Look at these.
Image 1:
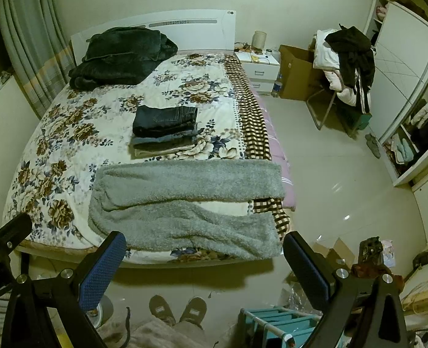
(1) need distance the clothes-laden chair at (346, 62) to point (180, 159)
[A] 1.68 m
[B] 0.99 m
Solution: A
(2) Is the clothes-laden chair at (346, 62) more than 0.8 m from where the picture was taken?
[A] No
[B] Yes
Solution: B
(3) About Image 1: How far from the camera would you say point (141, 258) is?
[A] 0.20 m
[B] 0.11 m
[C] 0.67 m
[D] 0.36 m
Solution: C
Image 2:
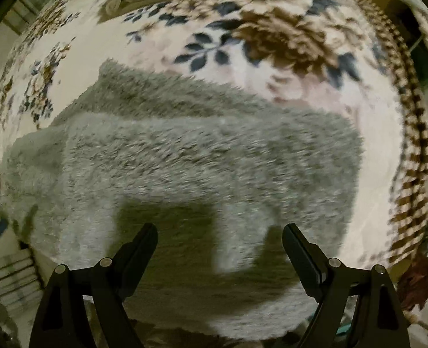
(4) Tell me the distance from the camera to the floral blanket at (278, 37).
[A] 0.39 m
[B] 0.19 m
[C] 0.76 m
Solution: B
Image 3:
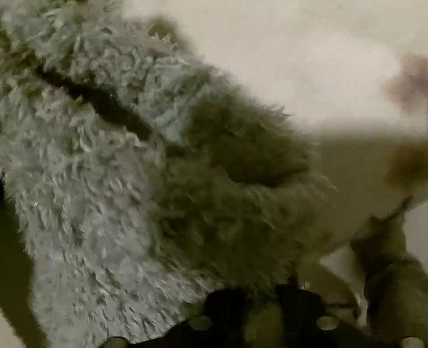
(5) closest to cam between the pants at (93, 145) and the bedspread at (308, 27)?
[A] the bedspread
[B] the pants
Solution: A
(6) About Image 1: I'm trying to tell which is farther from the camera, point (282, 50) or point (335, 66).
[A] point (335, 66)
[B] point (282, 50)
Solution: B
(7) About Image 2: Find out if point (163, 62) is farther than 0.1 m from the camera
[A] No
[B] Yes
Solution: B
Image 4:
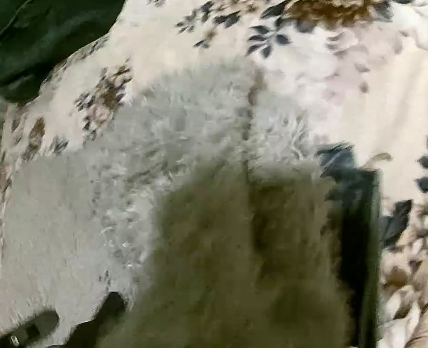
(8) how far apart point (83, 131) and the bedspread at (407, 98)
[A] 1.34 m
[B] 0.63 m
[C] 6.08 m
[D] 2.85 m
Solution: B
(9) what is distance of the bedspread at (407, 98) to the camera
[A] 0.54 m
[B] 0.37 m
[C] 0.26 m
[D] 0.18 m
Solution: C
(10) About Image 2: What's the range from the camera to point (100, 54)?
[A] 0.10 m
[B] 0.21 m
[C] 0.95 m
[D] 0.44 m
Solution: B
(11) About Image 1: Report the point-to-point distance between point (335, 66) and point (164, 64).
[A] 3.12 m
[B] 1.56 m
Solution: B
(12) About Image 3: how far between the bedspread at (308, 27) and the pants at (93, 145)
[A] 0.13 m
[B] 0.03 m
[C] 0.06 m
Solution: A
